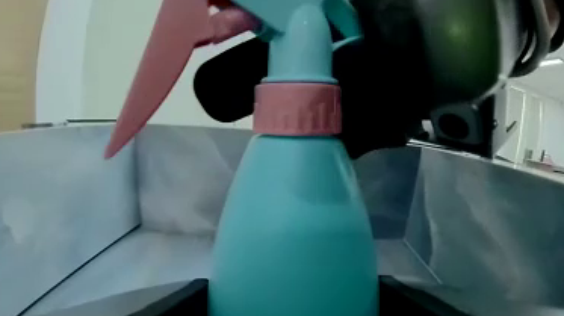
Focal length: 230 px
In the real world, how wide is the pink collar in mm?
16 millimeters wide.
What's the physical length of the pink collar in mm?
Best guess, 27 millimeters.
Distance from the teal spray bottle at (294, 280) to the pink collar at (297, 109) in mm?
Best guess: 49 millimeters.
